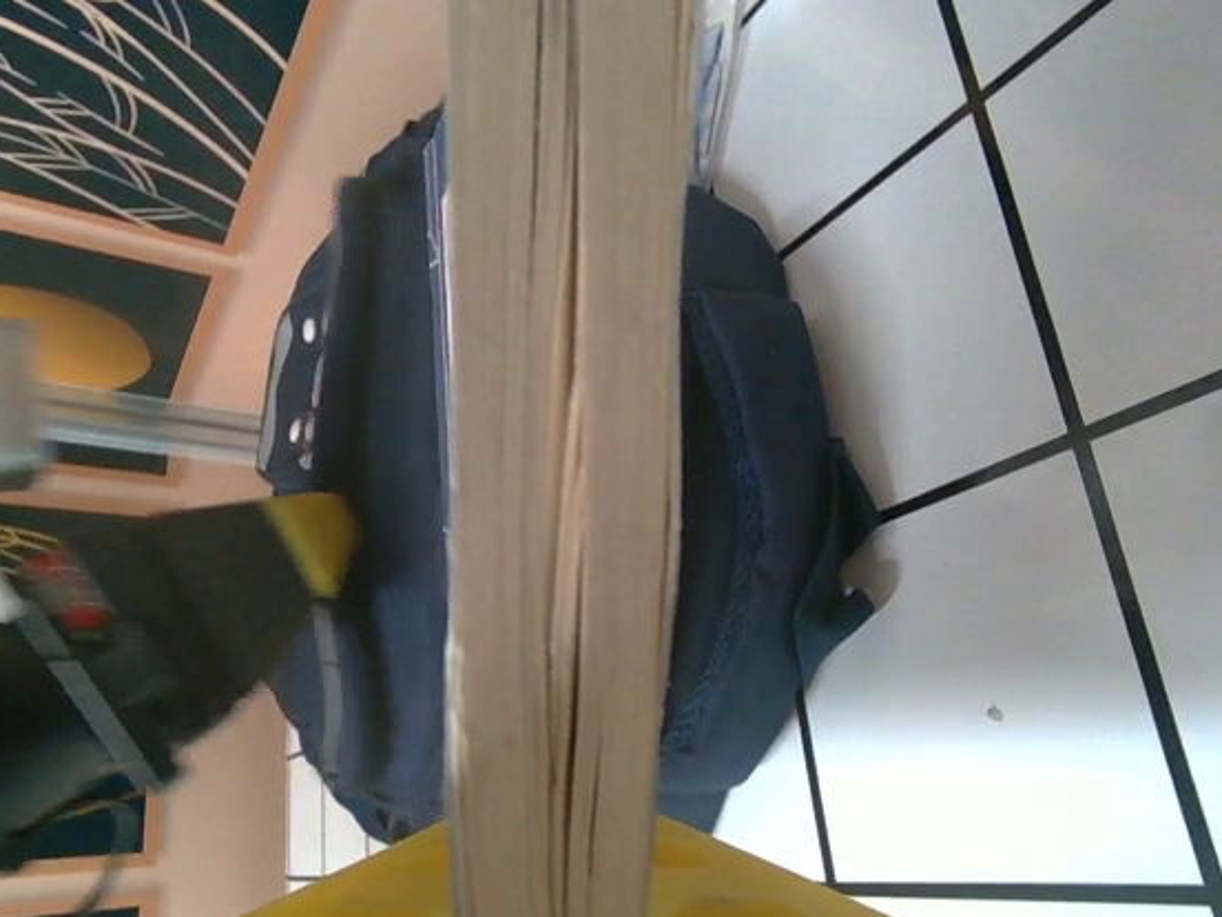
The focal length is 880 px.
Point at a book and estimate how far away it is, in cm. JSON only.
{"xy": [567, 134], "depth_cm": 5.0}
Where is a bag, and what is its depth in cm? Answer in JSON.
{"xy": [780, 508], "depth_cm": 24.2}
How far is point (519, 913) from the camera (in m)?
0.056
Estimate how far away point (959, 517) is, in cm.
22.8
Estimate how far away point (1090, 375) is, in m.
0.202
